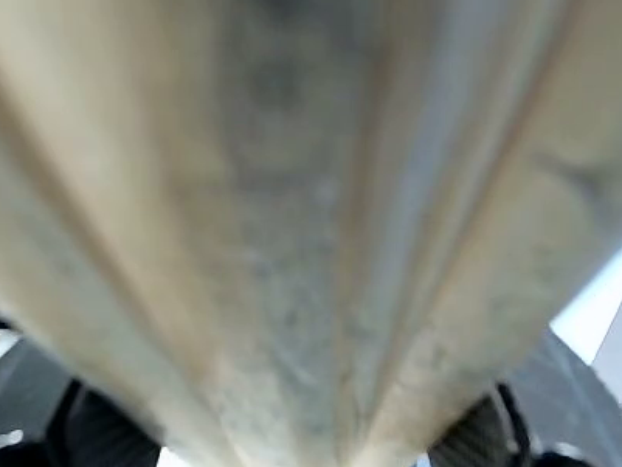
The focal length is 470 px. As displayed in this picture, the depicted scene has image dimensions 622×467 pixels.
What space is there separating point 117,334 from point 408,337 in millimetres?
37

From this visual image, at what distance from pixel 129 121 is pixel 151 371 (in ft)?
0.111

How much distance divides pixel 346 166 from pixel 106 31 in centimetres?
2.7

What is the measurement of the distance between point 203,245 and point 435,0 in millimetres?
35

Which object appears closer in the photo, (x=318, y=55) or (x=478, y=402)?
(x=318, y=55)

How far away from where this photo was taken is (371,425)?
0.072m

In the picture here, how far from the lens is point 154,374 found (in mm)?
64

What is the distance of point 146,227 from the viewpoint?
0.053 meters

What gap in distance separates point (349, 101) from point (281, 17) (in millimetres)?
10

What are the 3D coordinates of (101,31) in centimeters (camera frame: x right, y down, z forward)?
(-2.1, -2.0, 4.6)

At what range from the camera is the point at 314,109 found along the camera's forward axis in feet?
0.152

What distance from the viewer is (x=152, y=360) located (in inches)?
2.47

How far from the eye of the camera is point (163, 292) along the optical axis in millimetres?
58

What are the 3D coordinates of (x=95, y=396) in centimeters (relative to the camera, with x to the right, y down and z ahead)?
(-2.8, 2.1, 6.3)

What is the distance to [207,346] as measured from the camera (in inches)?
2.49

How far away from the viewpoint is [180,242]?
2.10 inches

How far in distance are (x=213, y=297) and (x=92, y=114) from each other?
2.4 cm

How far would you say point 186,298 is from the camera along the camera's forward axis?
5.8 cm

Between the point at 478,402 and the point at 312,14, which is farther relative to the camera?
the point at 478,402

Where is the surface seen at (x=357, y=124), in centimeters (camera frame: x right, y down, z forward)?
(0.5, -1.1, 4.7)
